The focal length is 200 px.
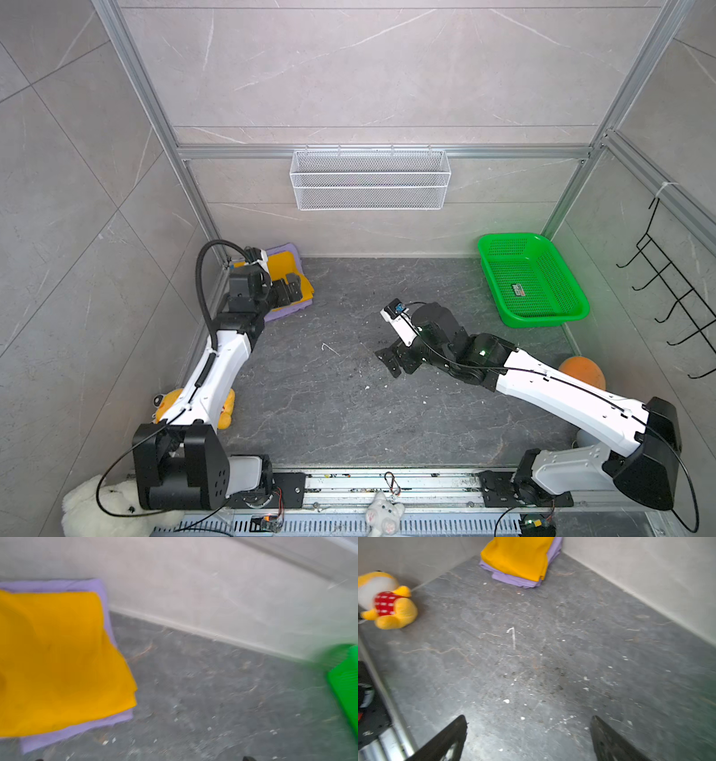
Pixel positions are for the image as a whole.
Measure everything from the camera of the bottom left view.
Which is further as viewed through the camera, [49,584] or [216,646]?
[216,646]

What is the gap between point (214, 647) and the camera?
53.3cm

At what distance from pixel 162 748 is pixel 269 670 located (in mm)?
381

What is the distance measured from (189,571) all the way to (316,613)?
1.122 feet

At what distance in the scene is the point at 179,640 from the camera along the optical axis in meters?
0.488

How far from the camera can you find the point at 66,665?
0.876 feet

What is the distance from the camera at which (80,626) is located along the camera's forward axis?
0.311 metres

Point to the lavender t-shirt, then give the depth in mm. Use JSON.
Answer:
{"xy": [64, 733], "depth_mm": 265}

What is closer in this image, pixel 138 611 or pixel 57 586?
pixel 57 586

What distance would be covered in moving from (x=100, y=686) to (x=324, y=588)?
50.9 cm

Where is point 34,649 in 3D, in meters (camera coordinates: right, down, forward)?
(-0.209, 0.000, 0.252)

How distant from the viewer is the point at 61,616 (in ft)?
0.984

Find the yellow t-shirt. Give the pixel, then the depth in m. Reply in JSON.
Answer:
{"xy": [46, 658], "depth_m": 0.257}

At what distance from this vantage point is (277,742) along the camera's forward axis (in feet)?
1.491

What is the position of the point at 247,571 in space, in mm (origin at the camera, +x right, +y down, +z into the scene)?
(133, -144, 438)

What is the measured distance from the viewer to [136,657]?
40.6cm

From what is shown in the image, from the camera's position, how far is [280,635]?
59.8 centimetres

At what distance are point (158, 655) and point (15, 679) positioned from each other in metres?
0.272

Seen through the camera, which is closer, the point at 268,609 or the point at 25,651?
the point at 25,651
